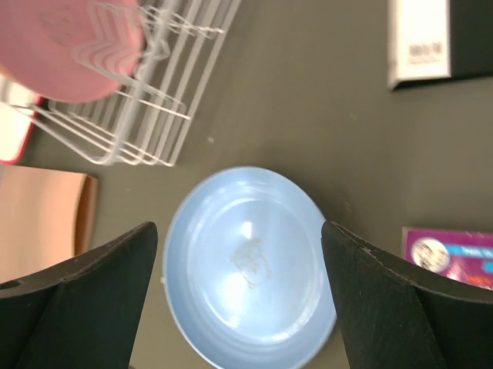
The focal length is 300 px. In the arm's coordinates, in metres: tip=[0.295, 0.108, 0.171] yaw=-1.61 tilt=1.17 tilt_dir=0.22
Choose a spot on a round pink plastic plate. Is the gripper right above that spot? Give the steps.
Round pink plastic plate: pixel (45, 34)
Spot straight below the gripper: (327, 241)
Error right in the picture ≈ -0.299 m
Error up in the picture ≈ 0.252 m
Picture right, in the arm's axes = (cos(yaw), sin(yaw)) = (cos(-1.61), sin(-1.61)) = (-0.039, -0.999)
Picture up, in the arm's axes = (-sin(yaw), cos(yaw)) = (0.999, -0.039)
Move = error right × picture right + error up × picture up = -0.299 × (-0.039, -0.999) + 0.252 × (0.999, -0.039) = (0.263, 0.289) m
New position = tip + move = (0.295, 0.108) + (0.263, 0.289) = (0.558, 0.397) m
Length of the move = √(0.263² + 0.289²) = 0.391 m
Lined up (within 0.02 m)? 0.391 ≥ 0.02, so no
